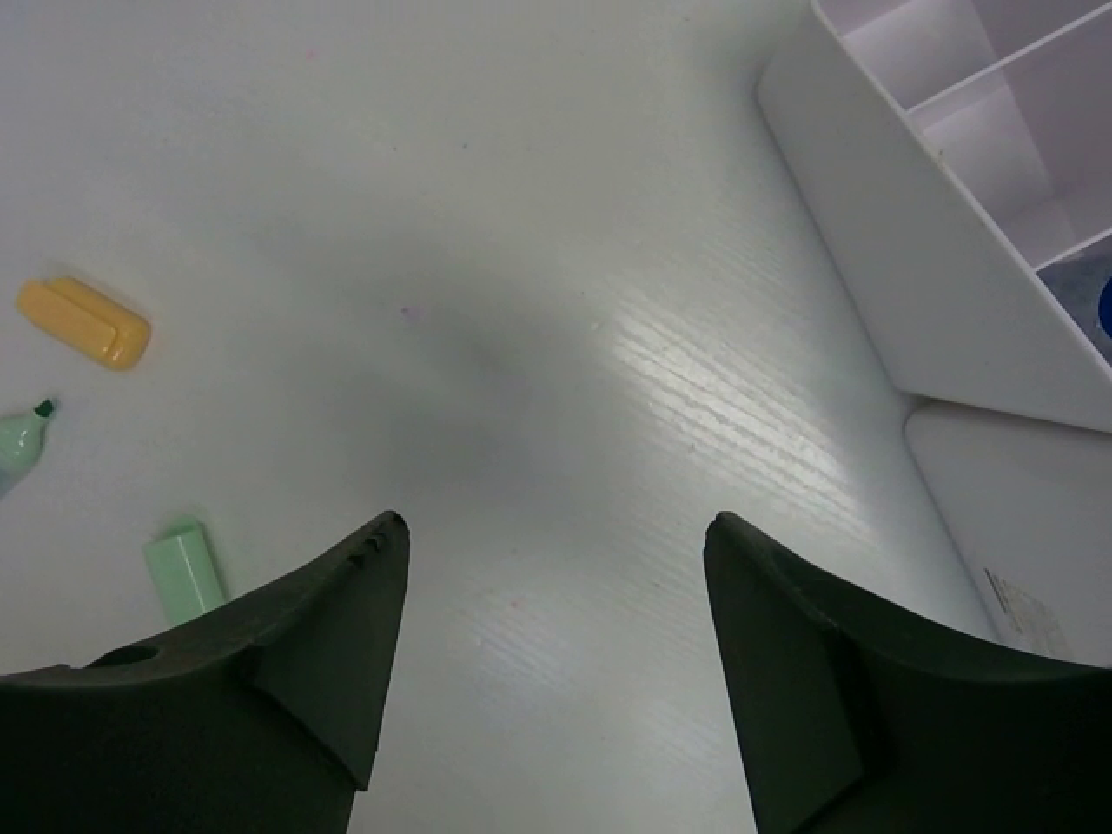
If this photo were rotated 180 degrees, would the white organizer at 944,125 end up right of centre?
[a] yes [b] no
b

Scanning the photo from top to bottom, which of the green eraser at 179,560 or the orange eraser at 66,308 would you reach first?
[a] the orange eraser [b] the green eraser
a

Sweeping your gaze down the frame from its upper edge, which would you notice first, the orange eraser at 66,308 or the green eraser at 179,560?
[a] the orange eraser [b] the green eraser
a

